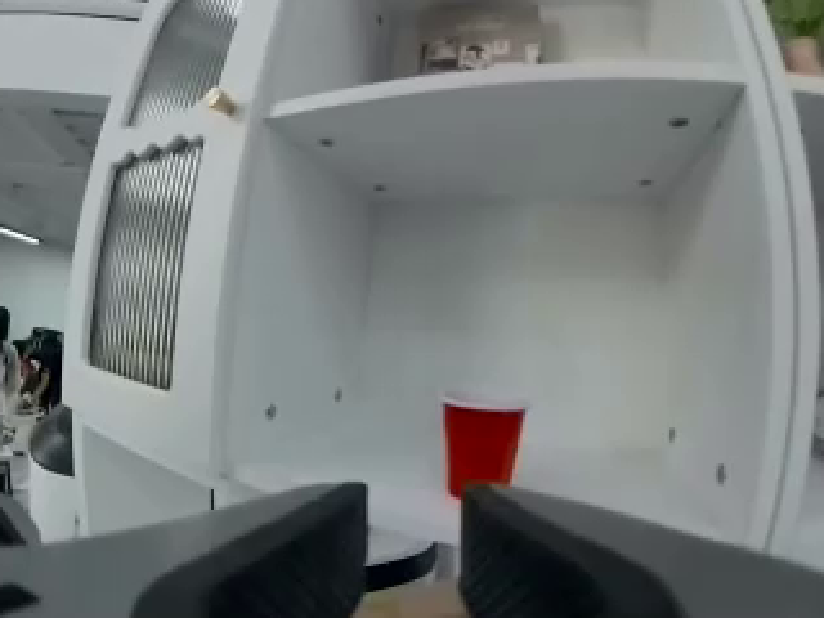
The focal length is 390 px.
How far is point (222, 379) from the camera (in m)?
0.298
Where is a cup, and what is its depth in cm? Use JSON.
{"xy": [485, 446], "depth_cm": 26.6}
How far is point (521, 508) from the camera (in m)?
0.088
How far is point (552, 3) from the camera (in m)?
0.496
